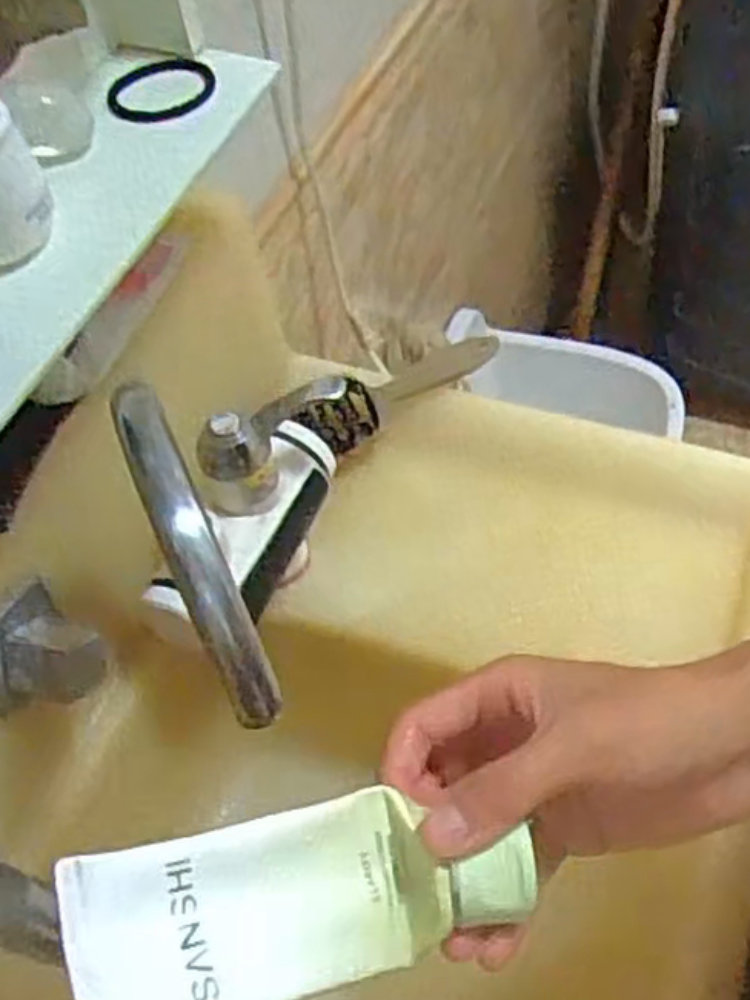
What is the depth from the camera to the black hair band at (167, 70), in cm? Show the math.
Edges: (106, 103), (216, 80)
True size parallel to the image plane ≈ 6.5 cm
Apparent size = √((216 − 106)² + (103 − 80)²) = 112 px
Focal length ≈ 1000 px
Distance from the camera = focal length × true size ÷ apparent size = 1000 × 6.5 ÷ 112 = 58.0 cm
